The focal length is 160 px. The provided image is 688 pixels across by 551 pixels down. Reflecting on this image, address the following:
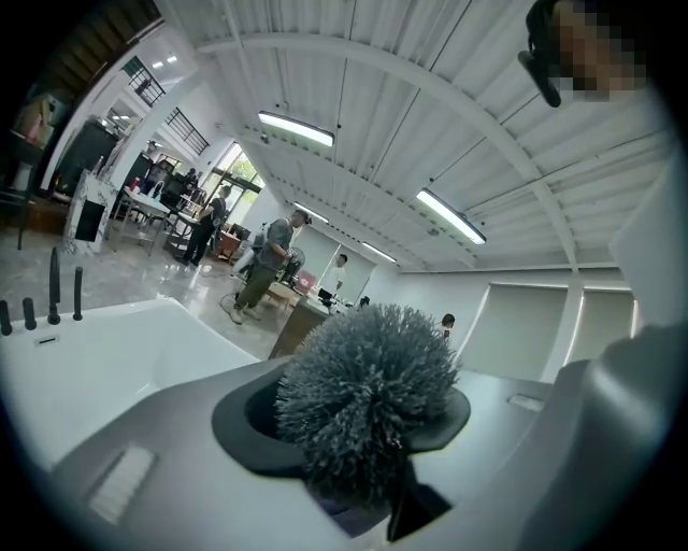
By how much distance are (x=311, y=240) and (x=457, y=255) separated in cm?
374.4

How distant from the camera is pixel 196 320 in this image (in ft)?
2.241

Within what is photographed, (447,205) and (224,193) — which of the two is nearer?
(447,205)

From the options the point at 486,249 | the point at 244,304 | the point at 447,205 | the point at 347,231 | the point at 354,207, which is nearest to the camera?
the point at 447,205

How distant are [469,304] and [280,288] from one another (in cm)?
383.4

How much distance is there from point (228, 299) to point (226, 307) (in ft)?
0.896

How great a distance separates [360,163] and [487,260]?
296.5cm

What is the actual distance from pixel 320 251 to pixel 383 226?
1899 mm

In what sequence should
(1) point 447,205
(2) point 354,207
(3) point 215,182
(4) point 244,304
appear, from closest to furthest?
(1) point 447,205, (4) point 244,304, (2) point 354,207, (3) point 215,182

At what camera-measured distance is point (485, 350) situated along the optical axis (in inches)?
83.33

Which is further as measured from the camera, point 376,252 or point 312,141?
point 376,252

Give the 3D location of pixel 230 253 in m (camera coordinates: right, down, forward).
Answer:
(-3.219, -0.595, 4.040)

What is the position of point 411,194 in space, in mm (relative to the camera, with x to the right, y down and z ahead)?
(1052, -1262, 2296)

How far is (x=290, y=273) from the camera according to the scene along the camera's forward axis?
4787mm

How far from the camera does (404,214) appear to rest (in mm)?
2653

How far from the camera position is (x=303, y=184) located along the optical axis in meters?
3.853

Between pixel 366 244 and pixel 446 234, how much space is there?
2252 mm

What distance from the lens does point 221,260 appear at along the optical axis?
3.827 m

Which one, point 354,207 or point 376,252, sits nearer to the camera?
point 354,207

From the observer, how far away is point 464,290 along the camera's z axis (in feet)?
10.224

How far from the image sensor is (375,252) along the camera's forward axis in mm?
4647

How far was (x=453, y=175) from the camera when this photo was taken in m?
1.544

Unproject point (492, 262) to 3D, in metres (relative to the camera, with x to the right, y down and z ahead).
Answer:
(2.824, -0.235, 2.447)
